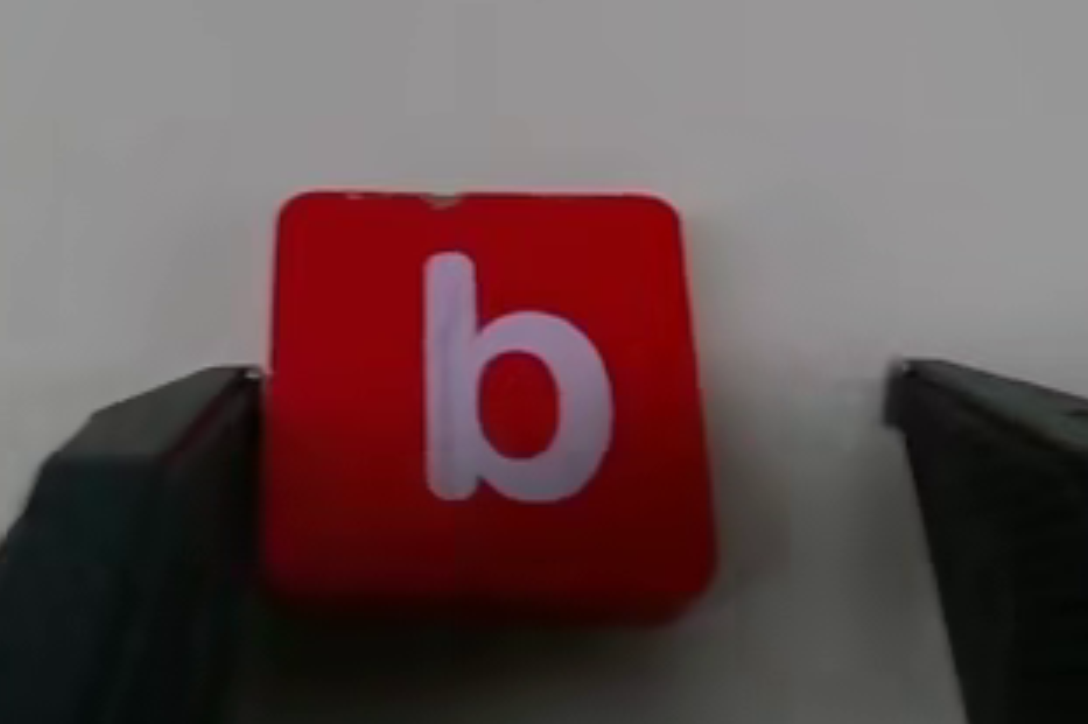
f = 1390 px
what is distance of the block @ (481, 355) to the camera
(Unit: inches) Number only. 3.9
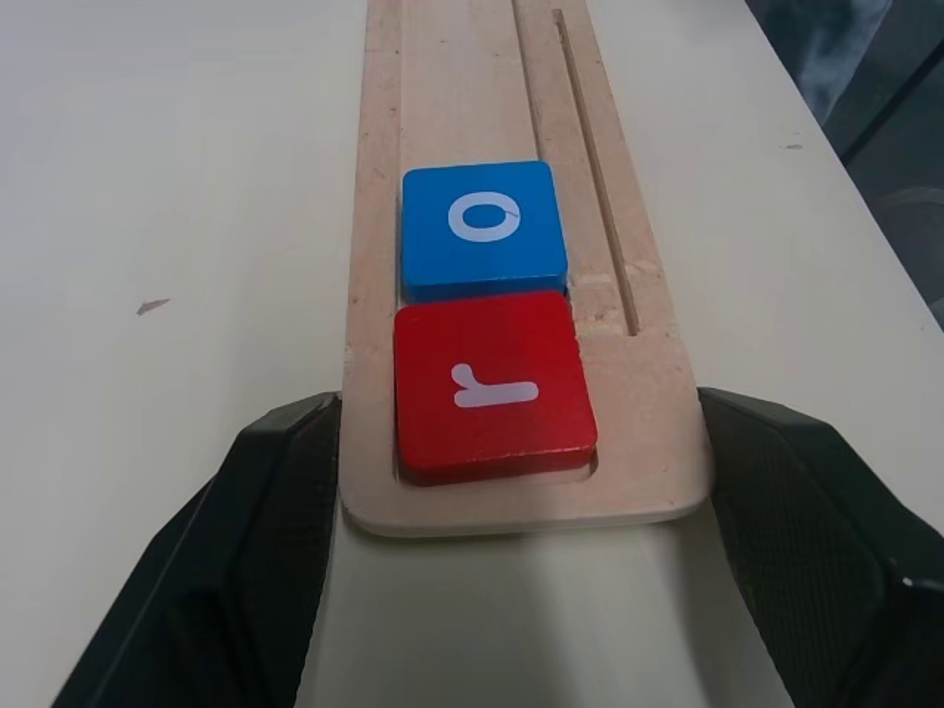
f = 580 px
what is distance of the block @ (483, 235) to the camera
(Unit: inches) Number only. 4.4
